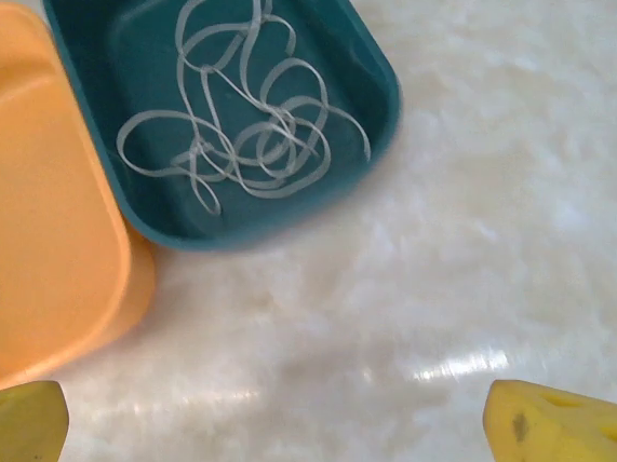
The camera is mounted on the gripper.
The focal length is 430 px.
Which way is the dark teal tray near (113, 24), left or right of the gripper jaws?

left

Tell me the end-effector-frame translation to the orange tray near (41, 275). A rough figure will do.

left 0.16 m, then down 0.08 m, then forward 0.19 m

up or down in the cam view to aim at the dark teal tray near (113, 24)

up

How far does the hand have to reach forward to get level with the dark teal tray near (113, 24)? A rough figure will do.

about 0.30 m

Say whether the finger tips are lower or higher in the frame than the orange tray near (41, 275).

lower

